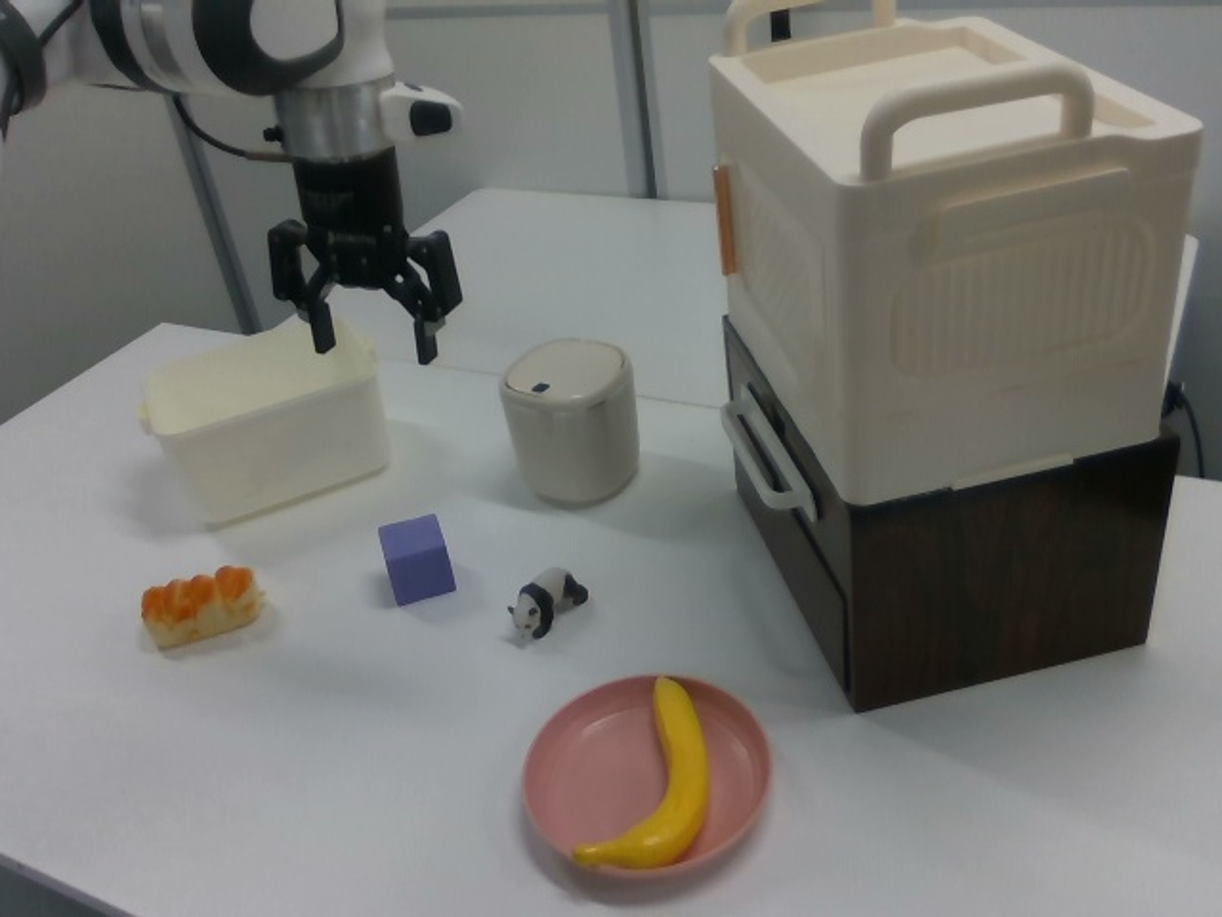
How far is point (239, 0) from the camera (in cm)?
68.6
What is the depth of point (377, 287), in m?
0.89
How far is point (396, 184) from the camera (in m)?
0.86
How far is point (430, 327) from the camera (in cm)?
89.5
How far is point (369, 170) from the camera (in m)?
0.83
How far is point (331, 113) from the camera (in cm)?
79.6
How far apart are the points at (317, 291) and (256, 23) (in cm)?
24.2
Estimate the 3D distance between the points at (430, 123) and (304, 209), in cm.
11.2
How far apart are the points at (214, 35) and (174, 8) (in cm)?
2.8
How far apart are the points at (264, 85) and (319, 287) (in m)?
0.20
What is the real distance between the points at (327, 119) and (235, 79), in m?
0.09
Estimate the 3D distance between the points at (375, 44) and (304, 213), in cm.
13.3
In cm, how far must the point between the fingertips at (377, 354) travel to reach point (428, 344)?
5.4
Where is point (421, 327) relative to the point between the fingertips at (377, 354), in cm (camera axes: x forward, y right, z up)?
-3.8, 4.2, 1.7
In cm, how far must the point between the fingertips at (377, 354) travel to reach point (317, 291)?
6.9
